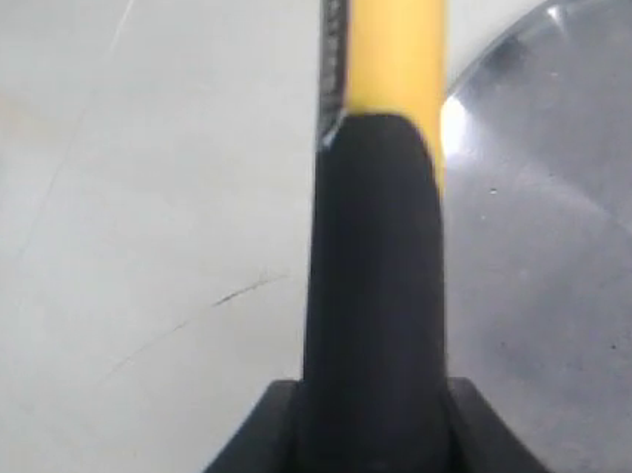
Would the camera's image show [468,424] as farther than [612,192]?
No

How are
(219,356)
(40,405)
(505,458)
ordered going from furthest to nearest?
(40,405)
(219,356)
(505,458)

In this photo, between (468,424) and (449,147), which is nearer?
(468,424)

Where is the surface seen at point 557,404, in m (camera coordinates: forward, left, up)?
(0.259, -0.087, -0.060)

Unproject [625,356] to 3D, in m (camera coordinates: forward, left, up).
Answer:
(0.253, -0.109, -0.043)

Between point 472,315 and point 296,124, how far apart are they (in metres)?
0.20

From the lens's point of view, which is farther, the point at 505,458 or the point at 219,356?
the point at 219,356

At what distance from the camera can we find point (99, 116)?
677 millimetres

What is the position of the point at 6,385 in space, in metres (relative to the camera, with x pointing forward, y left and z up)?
(0.613, 0.249, -0.120)

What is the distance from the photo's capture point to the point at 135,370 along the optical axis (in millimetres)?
481

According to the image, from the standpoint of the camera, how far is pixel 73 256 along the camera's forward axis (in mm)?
609

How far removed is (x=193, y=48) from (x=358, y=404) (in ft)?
1.76

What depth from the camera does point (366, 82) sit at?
105 mm

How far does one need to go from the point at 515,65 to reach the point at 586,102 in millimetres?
43

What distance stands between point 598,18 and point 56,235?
49.5cm

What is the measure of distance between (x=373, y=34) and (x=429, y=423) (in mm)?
56

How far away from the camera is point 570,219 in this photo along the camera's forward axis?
0.29 meters

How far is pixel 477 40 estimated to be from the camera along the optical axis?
364mm

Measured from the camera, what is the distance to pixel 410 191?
0.10 metres

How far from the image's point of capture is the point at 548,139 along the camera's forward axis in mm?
306

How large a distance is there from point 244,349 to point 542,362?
0.18 m

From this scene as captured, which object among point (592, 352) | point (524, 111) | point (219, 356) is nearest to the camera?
point (592, 352)

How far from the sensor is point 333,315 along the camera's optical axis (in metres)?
0.10
